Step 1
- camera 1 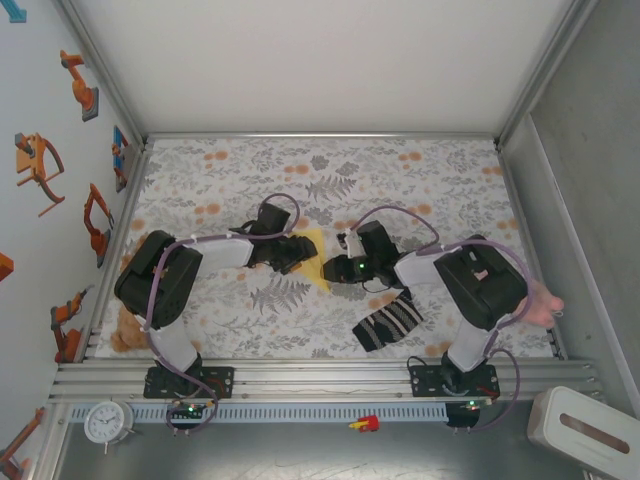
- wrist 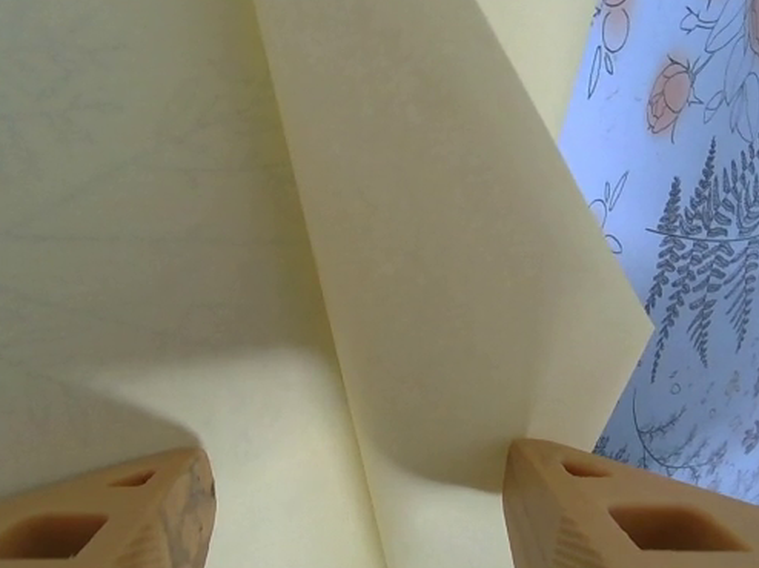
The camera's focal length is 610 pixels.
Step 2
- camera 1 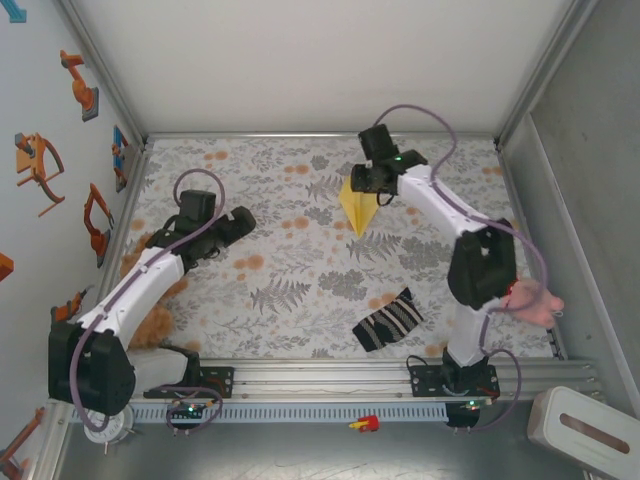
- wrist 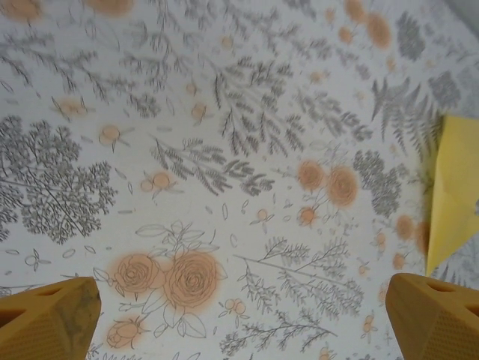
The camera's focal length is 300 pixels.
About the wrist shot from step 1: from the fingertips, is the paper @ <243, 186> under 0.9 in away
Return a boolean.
false
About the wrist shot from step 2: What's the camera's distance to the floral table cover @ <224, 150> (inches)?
9.5 in
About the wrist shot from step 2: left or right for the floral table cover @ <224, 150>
left
